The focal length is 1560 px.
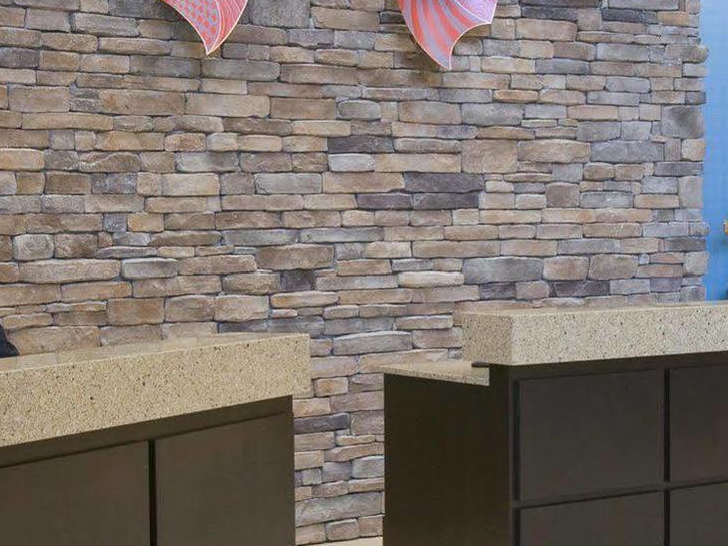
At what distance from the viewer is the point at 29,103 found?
5777 mm

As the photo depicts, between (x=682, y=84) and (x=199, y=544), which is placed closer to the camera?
(x=199, y=544)

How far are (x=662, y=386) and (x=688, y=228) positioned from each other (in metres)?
2.70

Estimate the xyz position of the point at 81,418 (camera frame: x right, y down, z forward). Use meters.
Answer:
(-0.58, 0.30, 3.21)

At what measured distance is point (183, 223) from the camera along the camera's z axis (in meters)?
6.23

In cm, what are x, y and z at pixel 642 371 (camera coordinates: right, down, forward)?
(86, 30, 479)

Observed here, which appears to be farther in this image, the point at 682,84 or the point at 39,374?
the point at 682,84

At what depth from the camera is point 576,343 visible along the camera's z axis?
460cm

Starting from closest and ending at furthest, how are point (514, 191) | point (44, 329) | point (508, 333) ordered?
point (508, 333), point (44, 329), point (514, 191)

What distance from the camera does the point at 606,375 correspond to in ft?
15.5

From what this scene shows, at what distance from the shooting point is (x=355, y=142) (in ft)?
21.9

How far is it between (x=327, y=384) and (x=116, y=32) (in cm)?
172

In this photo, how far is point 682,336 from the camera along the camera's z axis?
4.82m

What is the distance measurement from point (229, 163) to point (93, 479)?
316cm

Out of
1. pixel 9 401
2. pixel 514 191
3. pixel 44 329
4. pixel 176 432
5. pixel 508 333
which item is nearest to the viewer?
pixel 9 401

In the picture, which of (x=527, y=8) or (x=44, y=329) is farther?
(x=527, y=8)

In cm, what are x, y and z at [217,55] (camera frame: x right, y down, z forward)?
(-59, -88, 631)

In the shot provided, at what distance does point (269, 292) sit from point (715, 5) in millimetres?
2969

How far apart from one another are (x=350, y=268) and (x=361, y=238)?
14 centimetres

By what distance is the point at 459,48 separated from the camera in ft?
22.7

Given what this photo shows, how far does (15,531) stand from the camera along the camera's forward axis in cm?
311

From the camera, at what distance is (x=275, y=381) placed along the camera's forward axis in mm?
3855

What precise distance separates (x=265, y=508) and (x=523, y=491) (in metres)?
1.00
